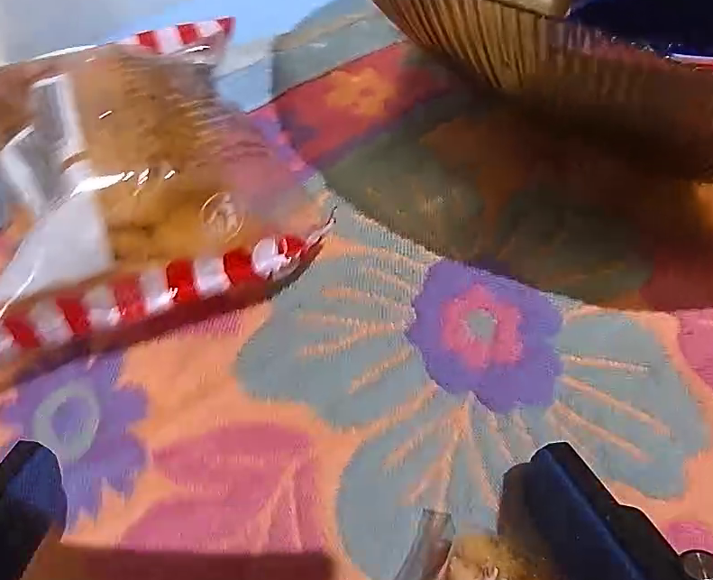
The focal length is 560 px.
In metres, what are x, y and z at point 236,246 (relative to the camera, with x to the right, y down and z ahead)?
(-0.031, -0.011, 0.144)

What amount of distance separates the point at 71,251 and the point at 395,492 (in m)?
0.099

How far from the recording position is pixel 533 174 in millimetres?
176

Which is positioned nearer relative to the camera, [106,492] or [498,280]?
[106,492]

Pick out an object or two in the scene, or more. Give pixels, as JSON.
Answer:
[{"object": "amber ribbed bowl", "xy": [636, 108]}, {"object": "red-and-white striped bread packet", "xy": [131, 171]}]

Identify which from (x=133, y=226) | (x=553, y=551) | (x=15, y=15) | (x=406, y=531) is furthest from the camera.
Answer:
(x=15, y=15)

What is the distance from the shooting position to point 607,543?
77mm

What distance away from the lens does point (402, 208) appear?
0.171m

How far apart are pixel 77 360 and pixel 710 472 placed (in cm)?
17.5

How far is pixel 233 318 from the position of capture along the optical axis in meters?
0.152

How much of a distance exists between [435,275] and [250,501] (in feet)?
0.255

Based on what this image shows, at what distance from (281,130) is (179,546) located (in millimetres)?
147

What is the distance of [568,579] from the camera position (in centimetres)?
8.6

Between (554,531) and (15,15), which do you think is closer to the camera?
(554,531)

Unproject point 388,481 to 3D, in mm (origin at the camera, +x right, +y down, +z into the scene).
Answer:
(8, 43, 122)

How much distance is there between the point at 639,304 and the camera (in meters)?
0.142

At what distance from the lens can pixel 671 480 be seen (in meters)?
0.112

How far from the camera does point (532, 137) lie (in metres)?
0.187
